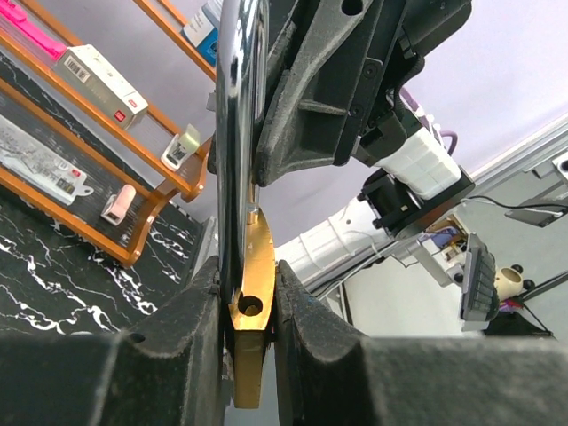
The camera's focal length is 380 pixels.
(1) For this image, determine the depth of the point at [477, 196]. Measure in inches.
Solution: 30.8
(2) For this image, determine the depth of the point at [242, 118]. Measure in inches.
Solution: 3.6
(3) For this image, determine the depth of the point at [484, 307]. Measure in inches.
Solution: 32.3
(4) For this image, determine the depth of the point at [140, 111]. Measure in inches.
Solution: 20.0
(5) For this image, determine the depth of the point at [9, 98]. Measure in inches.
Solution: 22.0
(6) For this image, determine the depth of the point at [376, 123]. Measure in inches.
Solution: 11.1
